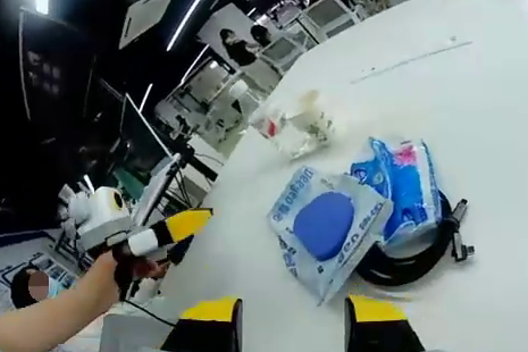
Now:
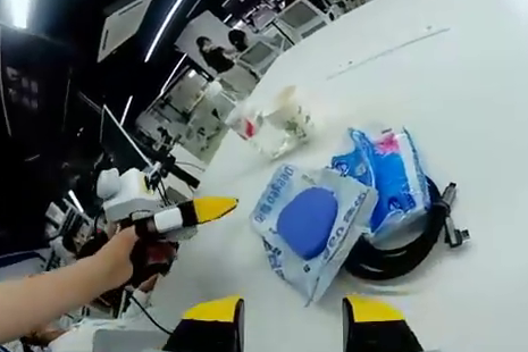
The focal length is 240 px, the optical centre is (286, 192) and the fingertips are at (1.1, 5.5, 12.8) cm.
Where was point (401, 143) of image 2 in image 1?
[418, 156]
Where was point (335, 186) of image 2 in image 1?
[353, 193]
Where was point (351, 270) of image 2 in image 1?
[362, 275]
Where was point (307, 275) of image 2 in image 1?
[320, 276]
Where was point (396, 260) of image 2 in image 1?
[405, 268]
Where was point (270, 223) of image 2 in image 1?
[288, 222]
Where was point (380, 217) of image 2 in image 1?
[394, 227]
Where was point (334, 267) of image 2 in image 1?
[347, 271]
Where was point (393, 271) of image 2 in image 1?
[402, 279]
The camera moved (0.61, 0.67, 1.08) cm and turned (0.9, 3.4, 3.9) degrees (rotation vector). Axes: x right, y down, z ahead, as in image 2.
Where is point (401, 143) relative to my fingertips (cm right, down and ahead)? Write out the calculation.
Same point in image 1: (418, 156)
Lens distortion: too large to triangulate
Depth ~ 23.3 cm
Right of the camera ~ 12.3 cm
Down from the camera ~ -5.3 cm
Offset = (right, down, depth) - fingertips = (12.3, -5.3, 23.3) - (1.1, 5.5, 12.8) = (11.2, -10.8, 10.5) cm
Between the fingers? no
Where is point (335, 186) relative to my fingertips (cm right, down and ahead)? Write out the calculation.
Same point in image 1: (353, 193)
Lens distortion: small
Without the rotation = (353, 193) rotated by (-0.9, -3.4, -3.9) degrees = (338, 193)
Shift in y = 193 - 186 = 7 px, too small to triangulate
Depth ~ 24.7 cm
Right of the camera = (x - centre x) * depth / focal length = (335 - 286) * 24.7 / 240 = 5.0 cm
Down from the camera = (y - centre y) * depth / focal length = (186 - 192) * 24.7 / 240 = -0.6 cm
Offset = (right, down, depth) - fingertips = (5.0, -0.6, 24.7) - (1.1, 5.5, 12.8) = (3.9, -6.1, 11.9) cm
Between the fingers? no
